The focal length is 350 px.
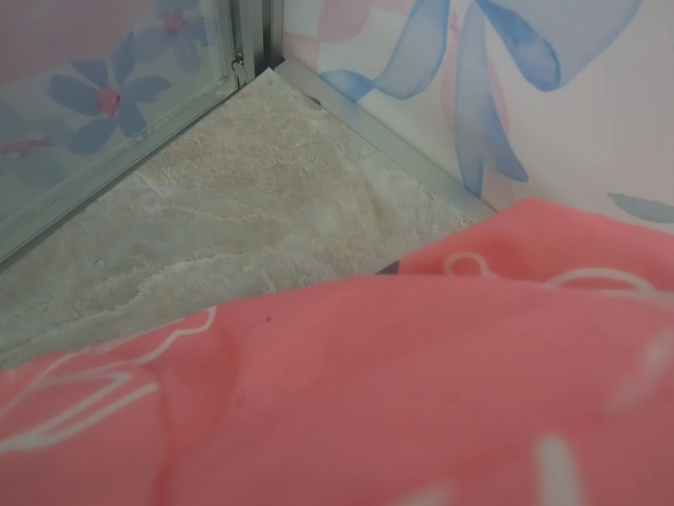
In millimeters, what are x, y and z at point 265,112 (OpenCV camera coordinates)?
(-42, -80, 220)

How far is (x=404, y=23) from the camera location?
201 millimetres

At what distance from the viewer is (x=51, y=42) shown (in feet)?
0.606

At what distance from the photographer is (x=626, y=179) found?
17.5 centimetres

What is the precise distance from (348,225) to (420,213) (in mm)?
47

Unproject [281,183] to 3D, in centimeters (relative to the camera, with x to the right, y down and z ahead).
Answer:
(-3.0, -3.6, 20.3)

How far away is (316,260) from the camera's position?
187mm

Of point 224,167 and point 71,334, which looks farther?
point 224,167

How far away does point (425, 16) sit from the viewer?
19.1 centimetres

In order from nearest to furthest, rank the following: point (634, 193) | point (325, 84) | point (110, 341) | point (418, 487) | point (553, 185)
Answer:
point (418, 487), point (110, 341), point (634, 193), point (553, 185), point (325, 84)

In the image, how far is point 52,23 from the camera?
0.592ft

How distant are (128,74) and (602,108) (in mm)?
267

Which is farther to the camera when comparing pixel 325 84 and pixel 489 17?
pixel 325 84

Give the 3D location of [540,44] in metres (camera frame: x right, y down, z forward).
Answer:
(0.103, -0.098, 0.163)

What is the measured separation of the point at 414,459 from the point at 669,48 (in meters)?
0.188

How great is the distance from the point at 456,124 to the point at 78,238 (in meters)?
0.214

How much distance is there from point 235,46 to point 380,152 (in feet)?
0.428

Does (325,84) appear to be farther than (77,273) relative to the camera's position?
Yes

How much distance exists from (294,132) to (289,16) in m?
0.091

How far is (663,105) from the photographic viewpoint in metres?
0.146

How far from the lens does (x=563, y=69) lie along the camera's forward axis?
0.535 ft

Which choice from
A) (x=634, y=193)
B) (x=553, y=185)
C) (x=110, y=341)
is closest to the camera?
(x=110, y=341)

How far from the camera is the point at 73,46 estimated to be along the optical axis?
19.3cm
